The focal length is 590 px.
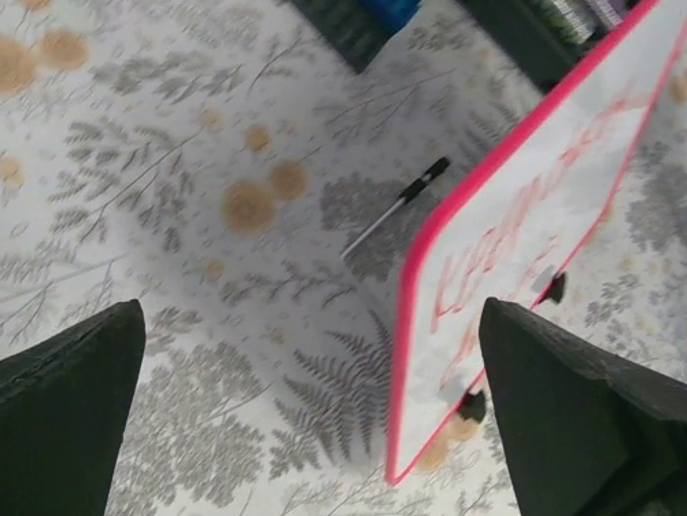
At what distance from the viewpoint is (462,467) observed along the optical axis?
494 mm

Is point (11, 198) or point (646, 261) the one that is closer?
point (11, 198)

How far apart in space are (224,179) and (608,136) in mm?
268

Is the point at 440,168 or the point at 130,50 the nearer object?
the point at 130,50

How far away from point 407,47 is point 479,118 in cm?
9.7

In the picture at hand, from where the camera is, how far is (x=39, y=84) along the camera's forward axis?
0.365 m

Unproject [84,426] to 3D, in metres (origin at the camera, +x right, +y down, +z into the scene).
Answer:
(-0.049, 0.032, 0.111)

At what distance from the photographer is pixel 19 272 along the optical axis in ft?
1.135

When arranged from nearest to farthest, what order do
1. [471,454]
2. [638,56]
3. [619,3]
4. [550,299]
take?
[638,56]
[471,454]
[550,299]
[619,3]

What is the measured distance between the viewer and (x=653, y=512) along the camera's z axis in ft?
0.246

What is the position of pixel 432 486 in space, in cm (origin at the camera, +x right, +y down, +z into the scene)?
(7.1, 18.2, 47.7)

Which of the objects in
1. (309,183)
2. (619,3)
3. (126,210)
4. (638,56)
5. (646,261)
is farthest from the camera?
(646,261)

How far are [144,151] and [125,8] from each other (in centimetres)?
10.3

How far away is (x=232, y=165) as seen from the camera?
425 millimetres

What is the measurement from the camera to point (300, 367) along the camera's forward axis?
43.2cm

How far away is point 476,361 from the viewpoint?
443 millimetres

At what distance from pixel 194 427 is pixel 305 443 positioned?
0.273ft

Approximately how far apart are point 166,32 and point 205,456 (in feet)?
0.969

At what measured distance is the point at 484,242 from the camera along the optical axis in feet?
0.938

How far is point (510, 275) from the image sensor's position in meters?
0.379

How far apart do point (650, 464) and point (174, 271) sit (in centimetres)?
35.4

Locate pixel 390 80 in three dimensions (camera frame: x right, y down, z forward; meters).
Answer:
(0.040, -0.155, 0.511)

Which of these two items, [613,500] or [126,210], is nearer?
[613,500]
